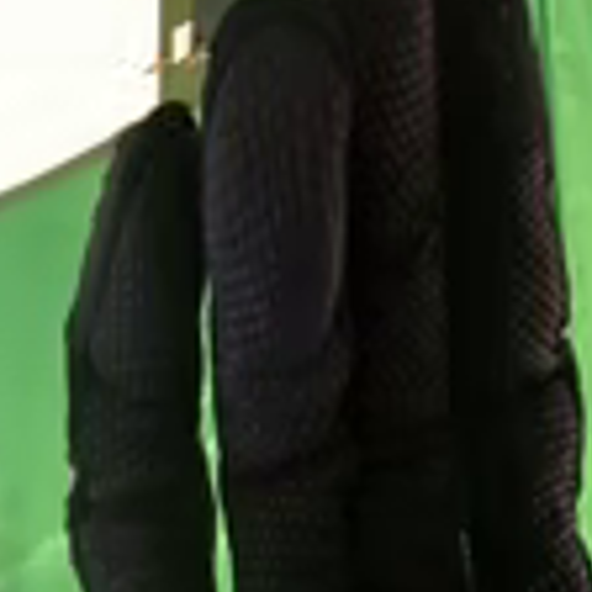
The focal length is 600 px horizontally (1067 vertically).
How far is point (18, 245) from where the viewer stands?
1.208 meters

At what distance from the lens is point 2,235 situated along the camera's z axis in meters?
1.202

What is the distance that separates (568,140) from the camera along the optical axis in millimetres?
1339

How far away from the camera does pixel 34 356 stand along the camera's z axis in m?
1.218
